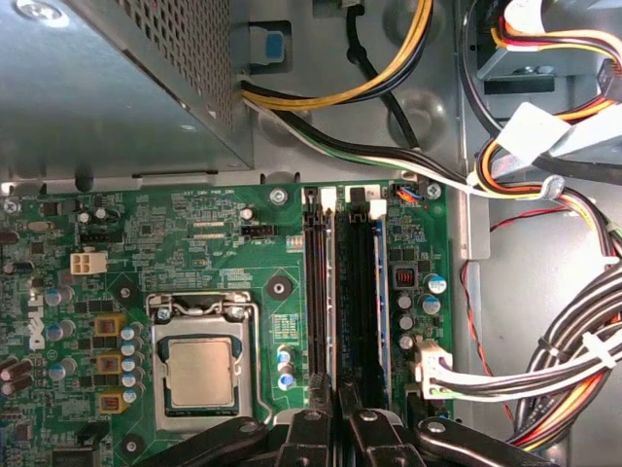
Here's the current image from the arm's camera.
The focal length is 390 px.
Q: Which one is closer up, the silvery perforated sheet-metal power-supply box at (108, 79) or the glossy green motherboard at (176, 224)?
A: The silvery perforated sheet-metal power-supply box.
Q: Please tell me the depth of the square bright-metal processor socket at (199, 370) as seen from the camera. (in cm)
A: 18.0 centimetres.
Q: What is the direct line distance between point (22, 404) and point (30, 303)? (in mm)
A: 50 millimetres.
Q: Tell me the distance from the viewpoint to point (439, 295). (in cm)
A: 17.7 centimetres.
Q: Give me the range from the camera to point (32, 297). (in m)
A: 0.189 metres.
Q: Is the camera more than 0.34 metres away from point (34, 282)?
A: No.
